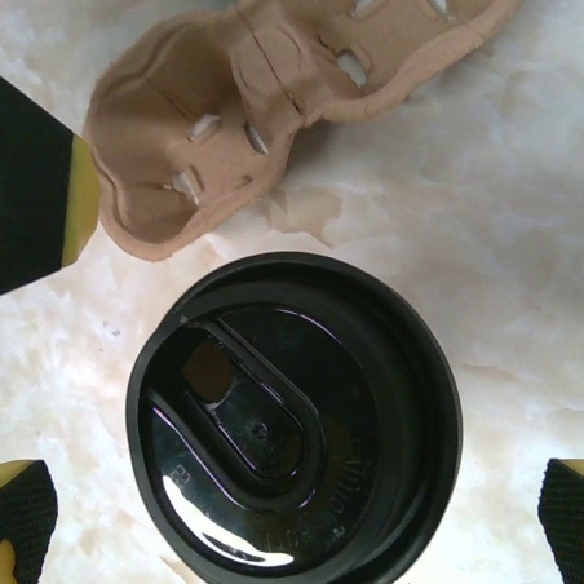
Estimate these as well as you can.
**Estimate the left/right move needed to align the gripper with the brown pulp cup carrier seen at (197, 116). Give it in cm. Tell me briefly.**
Approximately 5.2 cm to the left.

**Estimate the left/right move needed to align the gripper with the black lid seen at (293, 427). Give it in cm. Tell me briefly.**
Approximately 0.1 cm to the left.

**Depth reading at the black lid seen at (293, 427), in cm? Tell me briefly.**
12.1 cm, roughly.

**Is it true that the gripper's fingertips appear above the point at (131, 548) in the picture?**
Yes.

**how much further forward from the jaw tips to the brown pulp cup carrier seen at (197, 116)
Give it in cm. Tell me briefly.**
21.5 cm more.

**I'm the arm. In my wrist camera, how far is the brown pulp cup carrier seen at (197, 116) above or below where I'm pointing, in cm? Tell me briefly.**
4.0 cm up in the tool frame.

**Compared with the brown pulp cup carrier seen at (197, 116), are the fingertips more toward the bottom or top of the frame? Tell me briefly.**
The fingertips are nearer the bottom of the frame than the brown pulp cup carrier seen at (197, 116).

